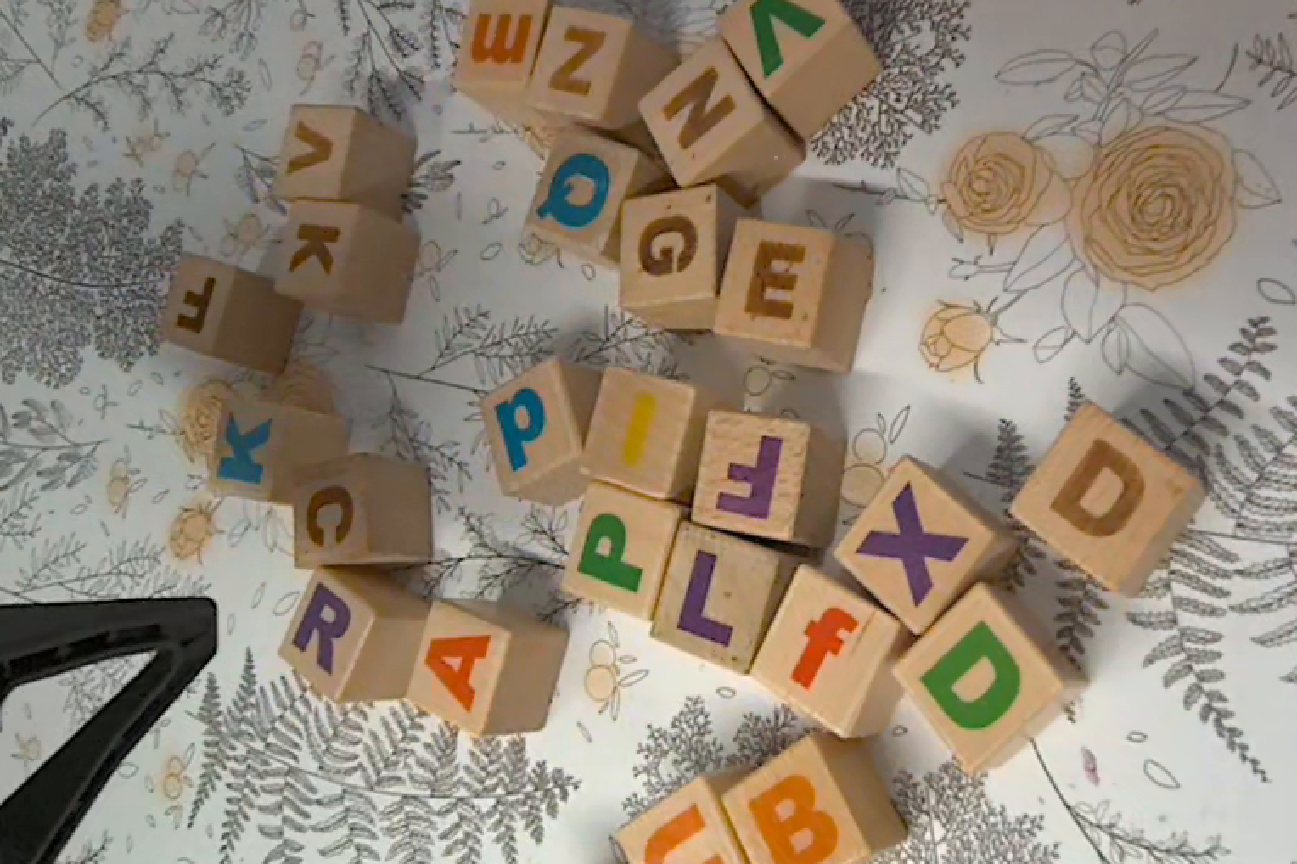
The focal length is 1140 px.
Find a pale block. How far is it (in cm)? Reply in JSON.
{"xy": [982, 678], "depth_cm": 25.8}
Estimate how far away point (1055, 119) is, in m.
0.300
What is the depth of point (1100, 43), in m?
0.298
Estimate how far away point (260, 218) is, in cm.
42.7
